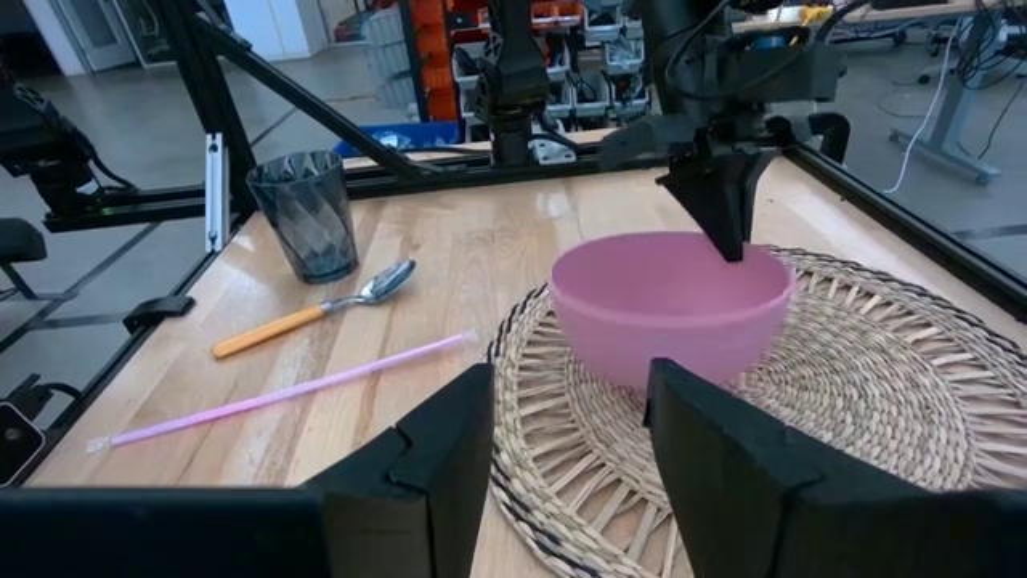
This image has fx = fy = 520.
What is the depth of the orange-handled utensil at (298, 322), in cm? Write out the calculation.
Real size ≈ 18.2 cm
Endpoints: (218, 358), (412, 272)
Size in the image = √((412 − 218)² + (358 − 272)²) = 212 px
Distance = focal length × real size ÷ size in the image = 520 × 18.2 ÷ 212 = 44.6 cm
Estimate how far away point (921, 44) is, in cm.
423.5
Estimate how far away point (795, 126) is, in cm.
37.6
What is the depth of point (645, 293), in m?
0.390
